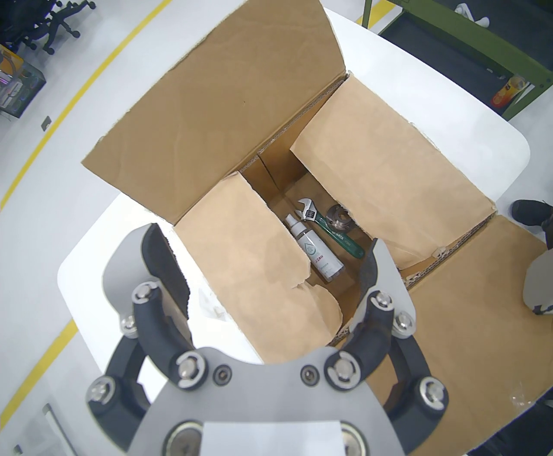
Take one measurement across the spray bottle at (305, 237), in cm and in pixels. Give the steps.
Physical span ≈ 13.8 cm
Opposite edges: (287, 215), (337, 275)
Span in the image = √((337 - 287)² + (275 - 215)²) = 78 px
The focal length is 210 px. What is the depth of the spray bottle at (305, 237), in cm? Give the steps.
Distance from the camera = focal length · physical span / span in the image = 210 · 13.8 / 78 = 37.2 cm
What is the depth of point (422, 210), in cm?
22.7
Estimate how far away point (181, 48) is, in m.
1.351
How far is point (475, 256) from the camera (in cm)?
17.9
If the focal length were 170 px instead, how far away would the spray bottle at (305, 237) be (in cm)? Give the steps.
Distance from the camera = focal length · physical span / span in the image = 170 · 13.8 / 78 = 30.1 cm
